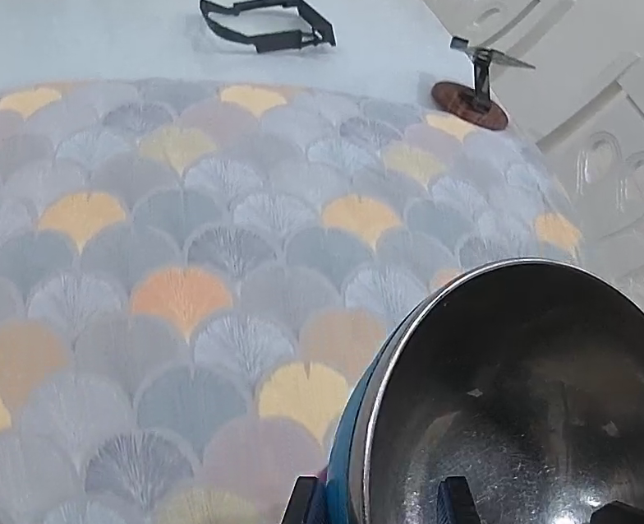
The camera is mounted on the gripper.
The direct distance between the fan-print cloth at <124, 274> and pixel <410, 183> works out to 0.23 m.
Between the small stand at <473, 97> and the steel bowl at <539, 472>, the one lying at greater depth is the small stand.
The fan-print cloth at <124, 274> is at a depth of 0.29 m.
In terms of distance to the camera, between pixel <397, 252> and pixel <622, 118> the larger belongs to pixel <622, 118>.
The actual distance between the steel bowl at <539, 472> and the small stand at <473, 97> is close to 0.46 m.
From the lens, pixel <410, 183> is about 0.41 m away.
